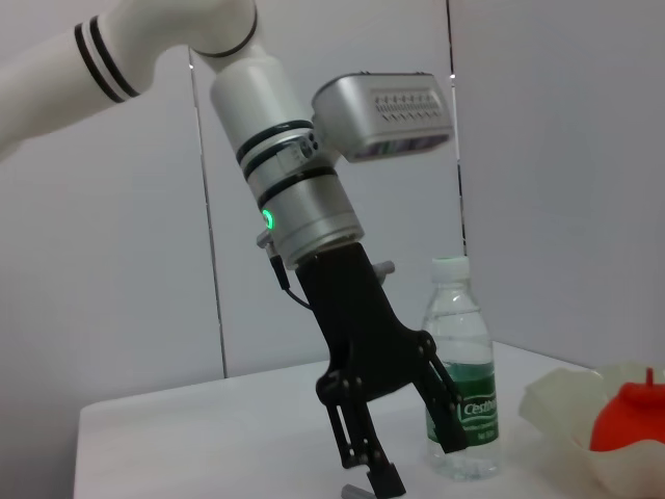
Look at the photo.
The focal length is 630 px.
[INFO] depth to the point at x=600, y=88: 0.725 metres
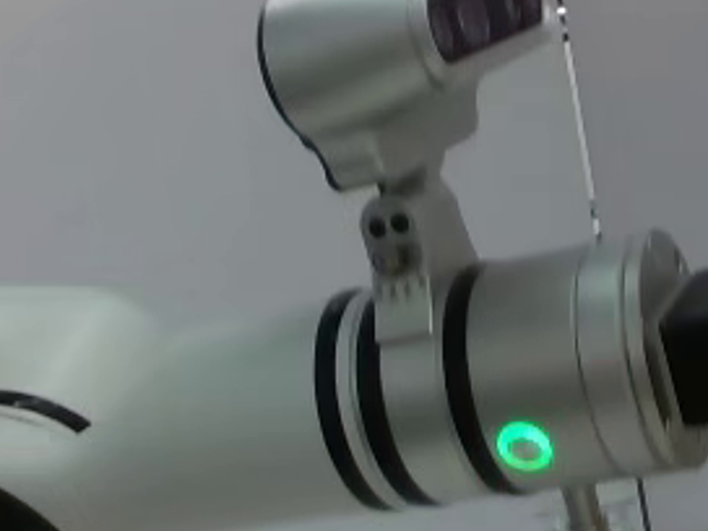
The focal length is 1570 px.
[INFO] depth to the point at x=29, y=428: 0.451 metres
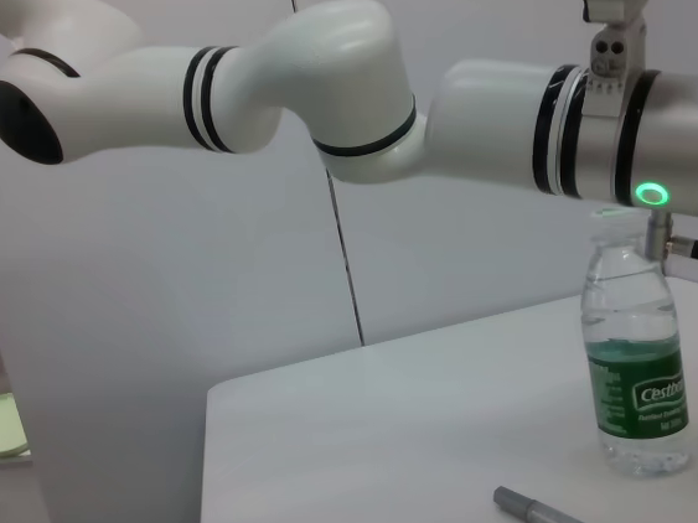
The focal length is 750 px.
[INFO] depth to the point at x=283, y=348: 0.903 metres
